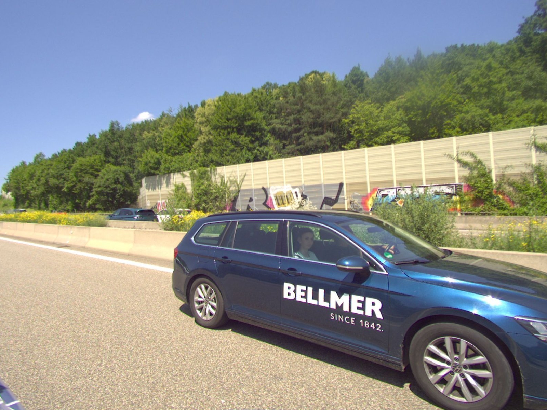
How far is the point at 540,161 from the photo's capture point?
20.5 metres

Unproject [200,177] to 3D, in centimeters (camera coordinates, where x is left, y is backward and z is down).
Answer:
(856, -3961, -316)

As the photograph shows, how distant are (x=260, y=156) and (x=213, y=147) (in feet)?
19.1

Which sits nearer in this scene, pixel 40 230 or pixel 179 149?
pixel 40 230

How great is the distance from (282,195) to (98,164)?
5501 cm

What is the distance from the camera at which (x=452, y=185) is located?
23.3 meters

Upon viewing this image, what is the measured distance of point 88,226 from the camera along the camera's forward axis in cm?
1484

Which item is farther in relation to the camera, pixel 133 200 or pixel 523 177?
pixel 133 200

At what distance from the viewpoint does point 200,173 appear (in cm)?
3932

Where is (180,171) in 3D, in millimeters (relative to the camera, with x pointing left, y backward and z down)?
(11614, -42038, -4151)

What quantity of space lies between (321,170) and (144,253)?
21.3 metres

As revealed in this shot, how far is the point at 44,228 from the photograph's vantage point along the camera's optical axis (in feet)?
54.0

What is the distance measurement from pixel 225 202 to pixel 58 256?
26492 mm

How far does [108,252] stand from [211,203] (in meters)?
26.7

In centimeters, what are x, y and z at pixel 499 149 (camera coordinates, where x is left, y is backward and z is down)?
(-1380, -2160, -331)

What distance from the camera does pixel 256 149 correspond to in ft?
134

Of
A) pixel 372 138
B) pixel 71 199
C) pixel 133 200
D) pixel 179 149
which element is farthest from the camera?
pixel 71 199

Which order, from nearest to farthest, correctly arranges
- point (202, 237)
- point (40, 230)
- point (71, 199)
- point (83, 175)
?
1. point (202, 237)
2. point (40, 230)
3. point (83, 175)
4. point (71, 199)

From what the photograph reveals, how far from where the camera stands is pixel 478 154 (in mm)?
22285

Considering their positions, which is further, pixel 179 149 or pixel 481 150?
pixel 179 149

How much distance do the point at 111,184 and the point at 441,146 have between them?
168ft

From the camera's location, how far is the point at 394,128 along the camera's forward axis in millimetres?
33967

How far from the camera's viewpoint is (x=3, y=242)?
1636 cm
